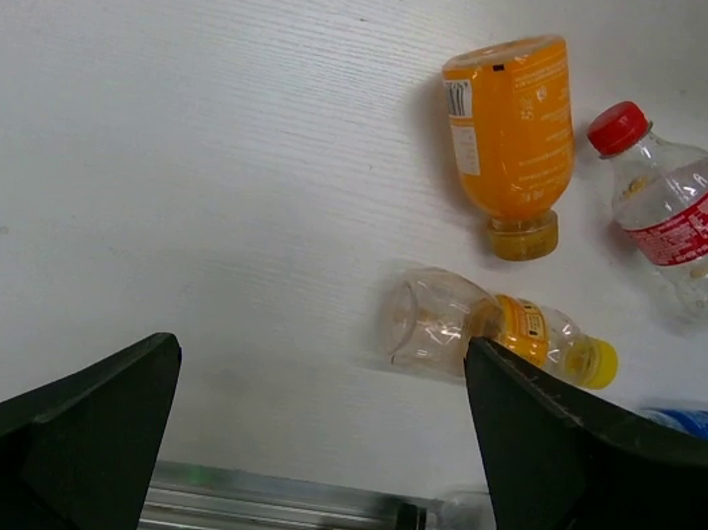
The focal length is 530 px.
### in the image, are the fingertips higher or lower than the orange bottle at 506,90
The fingertips are lower in the image.

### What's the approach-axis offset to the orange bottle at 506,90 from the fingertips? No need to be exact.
Estimated 15 centimetres.

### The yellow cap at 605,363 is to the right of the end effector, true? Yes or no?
Yes.

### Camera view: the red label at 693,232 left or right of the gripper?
Right, no doubt.

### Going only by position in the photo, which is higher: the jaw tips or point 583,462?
The jaw tips are higher in the photo.

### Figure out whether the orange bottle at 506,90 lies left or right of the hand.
That's right.

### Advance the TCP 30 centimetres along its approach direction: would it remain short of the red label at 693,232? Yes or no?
No.

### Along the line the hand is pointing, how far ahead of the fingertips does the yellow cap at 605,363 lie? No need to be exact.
The yellow cap at 605,363 is 8 centimetres ahead.

